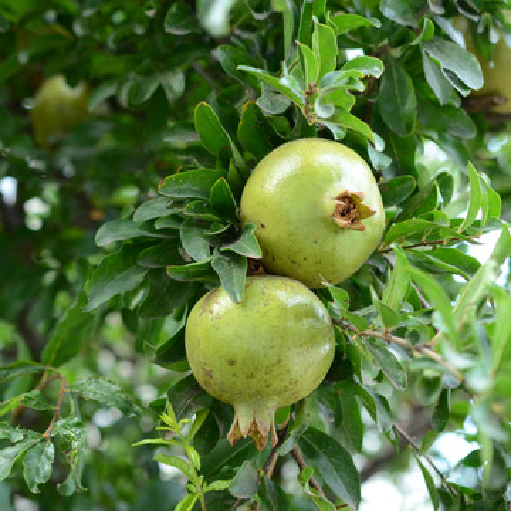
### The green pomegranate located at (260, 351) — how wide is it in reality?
7.2 centimeters

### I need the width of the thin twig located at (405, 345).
0.3 centimeters

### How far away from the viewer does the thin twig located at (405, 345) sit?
49.4 centimeters

